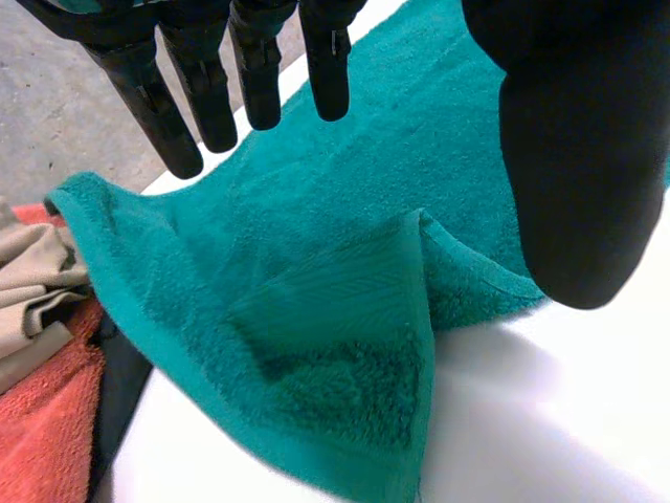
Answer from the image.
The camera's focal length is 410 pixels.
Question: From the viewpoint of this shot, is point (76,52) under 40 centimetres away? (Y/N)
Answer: N

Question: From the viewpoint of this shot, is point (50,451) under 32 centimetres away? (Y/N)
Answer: Y

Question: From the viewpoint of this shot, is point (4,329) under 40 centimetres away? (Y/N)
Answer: Y

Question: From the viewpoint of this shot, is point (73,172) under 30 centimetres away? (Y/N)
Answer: N

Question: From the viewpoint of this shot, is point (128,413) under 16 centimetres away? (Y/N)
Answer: N

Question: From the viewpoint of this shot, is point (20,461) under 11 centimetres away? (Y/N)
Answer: N

